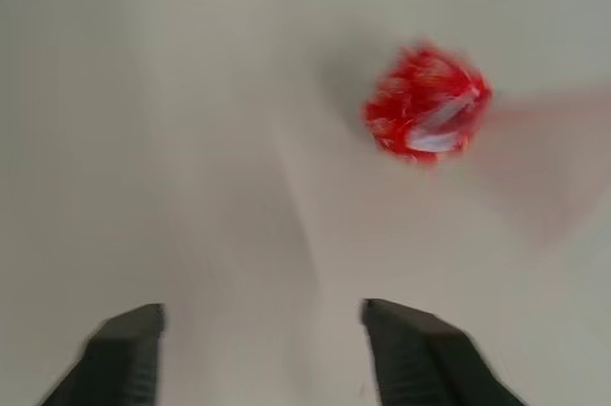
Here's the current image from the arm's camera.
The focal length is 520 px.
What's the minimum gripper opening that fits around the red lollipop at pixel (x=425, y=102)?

~2.9 cm

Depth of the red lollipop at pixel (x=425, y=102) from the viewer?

~13.0 cm

